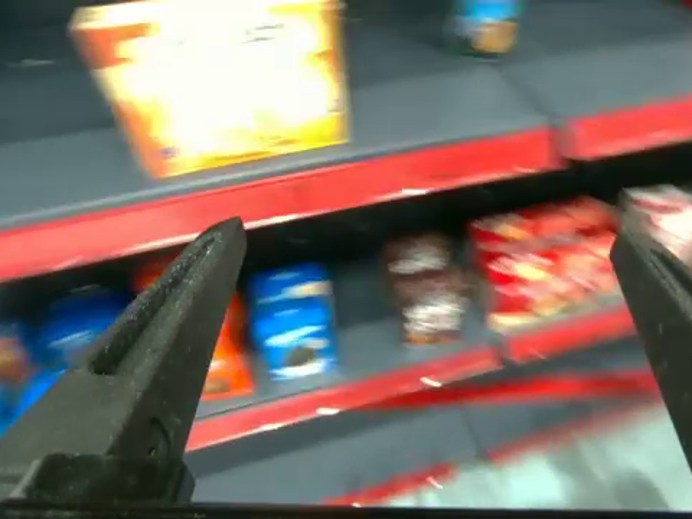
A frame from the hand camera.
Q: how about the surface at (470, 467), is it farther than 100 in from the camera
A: no
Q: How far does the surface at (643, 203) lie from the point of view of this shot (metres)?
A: 0.772
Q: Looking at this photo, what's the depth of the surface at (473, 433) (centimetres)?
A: 106.2
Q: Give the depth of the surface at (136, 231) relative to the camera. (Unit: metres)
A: 0.432
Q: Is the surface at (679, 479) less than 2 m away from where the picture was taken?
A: yes
